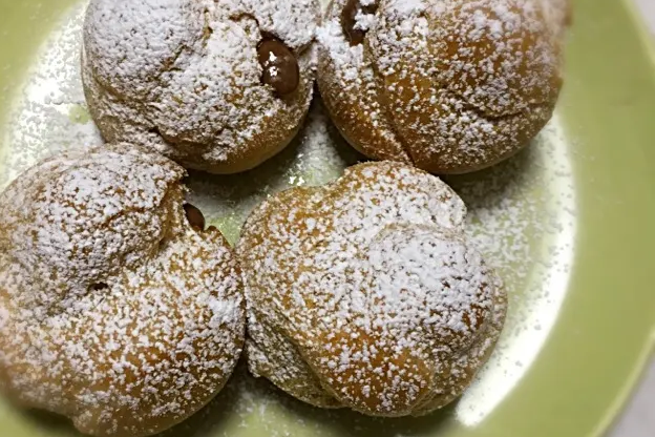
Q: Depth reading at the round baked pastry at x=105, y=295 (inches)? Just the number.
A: 11.7
